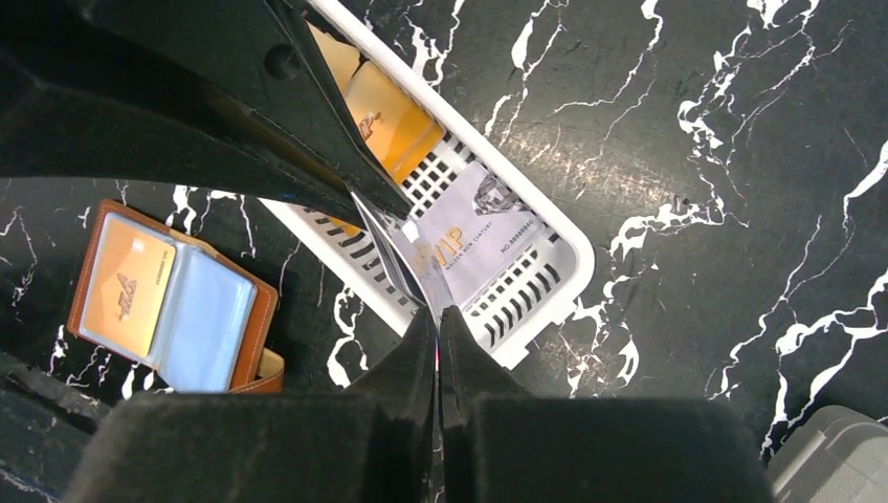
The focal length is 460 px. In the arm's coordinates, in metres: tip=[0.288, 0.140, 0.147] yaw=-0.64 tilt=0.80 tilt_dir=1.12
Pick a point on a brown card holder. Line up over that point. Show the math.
Brown card holder: at (266, 361)
Spot straight below the gripper: (478, 268)
Offset right in the picture ≈ -0.136 m
Offset up in the picture ≈ -0.062 m
Picture right, in the arm's axes = (cos(yaw), sin(yaw)) = (cos(-0.64), sin(-0.64)) = (0.802, -0.597)
Picture up, in the arm's axes = (-sin(yaw), cos(yaw)) = (0.597, 0.802)
Move = offset right * picture right + offset up * picture up = -0.136 * (0.802, -0.597) + (-0.062) * (0.597, 0.802) = (-0.146, 0.031) m
New position = tip + move = (0.288, 0.140) + (-0.146, 0.031) = (0.142, 0.171) m
Distance to move = sqrt((-0.146)^2 + 0.031^2) = 0.149 m
Lined up before moving (within 0.02 m)? 0.149 >= 0.02, so no
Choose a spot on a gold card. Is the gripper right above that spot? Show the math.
Gold card: at (134, 257)
Spot straight below the gripper: (478, 268)
Offset right in the picture ≈ -0.234 m
Offset up in the picture ≈ 0.005 m
Picture right, in the arm's axes = (cos(yaw), sin(yaw)) = (cos(-0.64), sin(-0.64)) = (0.802, -0.597)
Picture up, in the arm's axes = (-sin(yaw), cos(yaw)) = (0.597, 0.802)
Move = offset right * picture right + offset up * picture up = -0.234 * (0.802, -0.597) + 0.005 * (0.597, 0.802) = (-0.185, 0.144) m
New position = tip + move = (0.288, 0.140) + (-0.185, 0.144) = (0.103, 0.284) m
Distance to move = sqrt((-0.185)^2 + 0.144^2) = 0.234 m
Lined up (within 0.02 m)? 0.234 >= 0.02, so no
